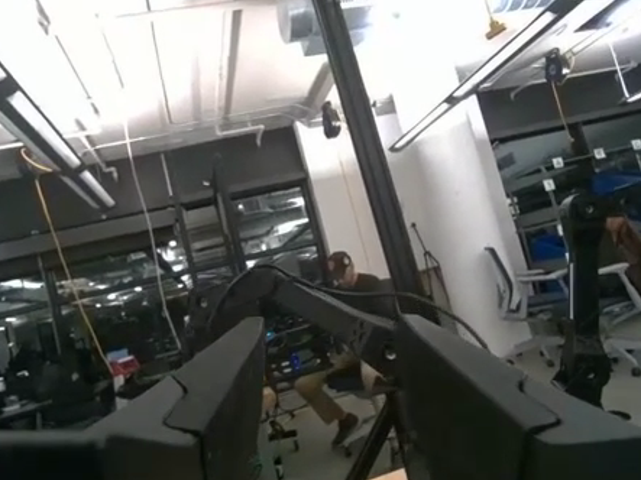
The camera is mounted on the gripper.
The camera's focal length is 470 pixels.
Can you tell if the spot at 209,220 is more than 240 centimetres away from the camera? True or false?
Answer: True.
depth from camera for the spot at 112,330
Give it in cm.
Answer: About 426.4 centimetres.
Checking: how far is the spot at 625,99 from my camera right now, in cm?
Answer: About 521.6 centimetres.
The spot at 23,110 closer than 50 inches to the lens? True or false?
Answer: False.
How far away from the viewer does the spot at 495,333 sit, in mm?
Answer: About 4483 millimetres.
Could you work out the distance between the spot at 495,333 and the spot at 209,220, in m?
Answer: About 3.010 metres.
